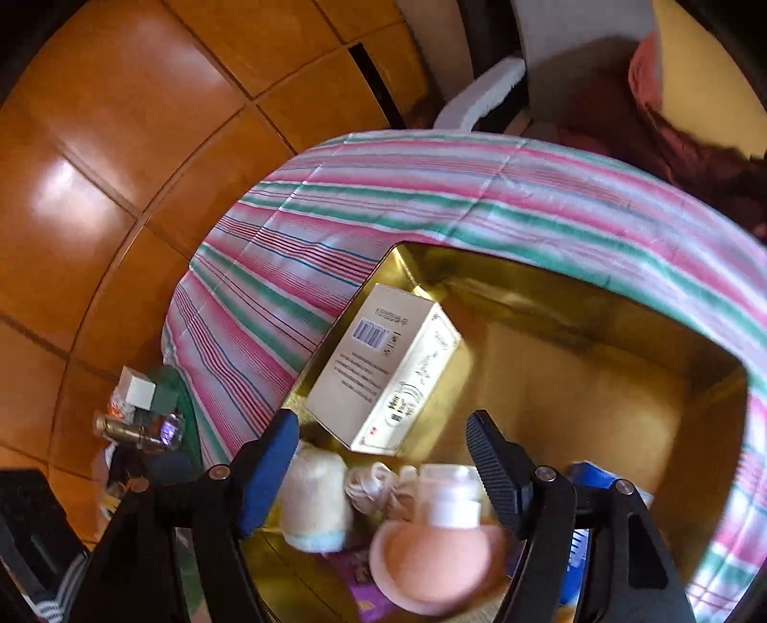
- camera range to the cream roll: 0.161m
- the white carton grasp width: 0.070m
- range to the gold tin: 0.142m
